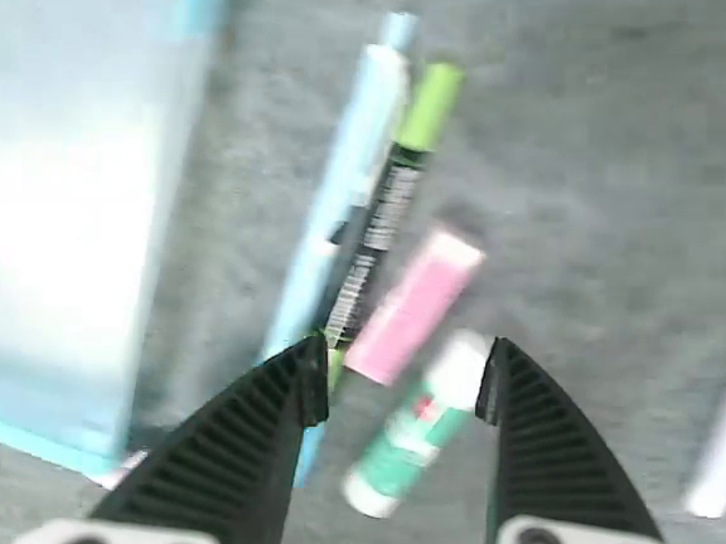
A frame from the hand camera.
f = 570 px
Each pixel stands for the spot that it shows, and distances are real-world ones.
- how far is it point (247,64) to point (555,354)
- 14.7 cm
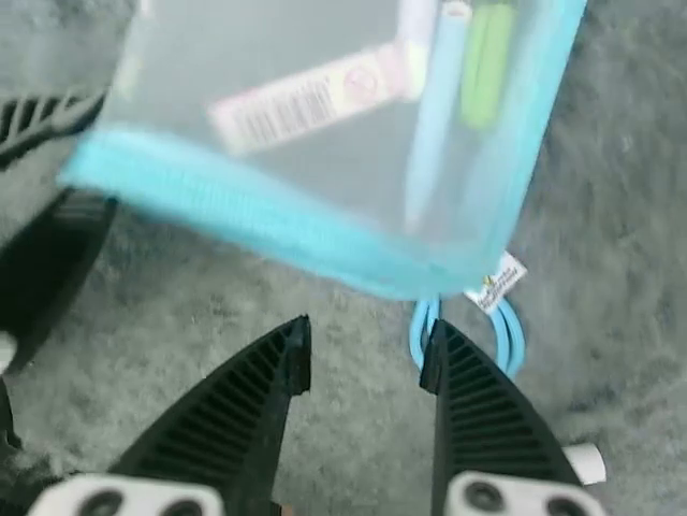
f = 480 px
- how far is it point (451,423) to point (546,339)
- 17.1 cm
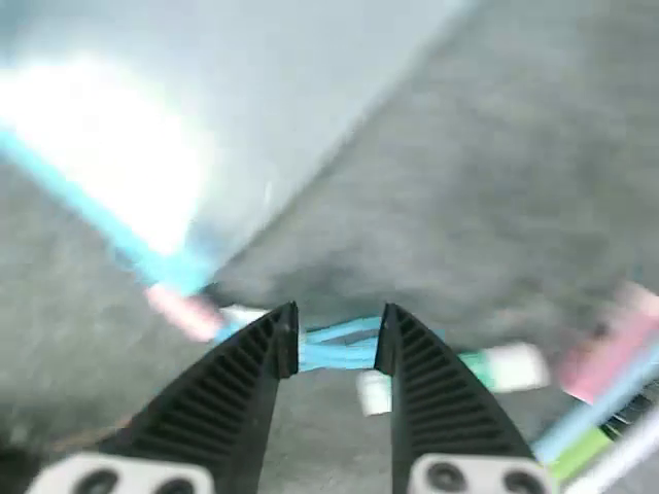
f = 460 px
- how far is it point (289,445) to point (189,203)
- 13.3 cm
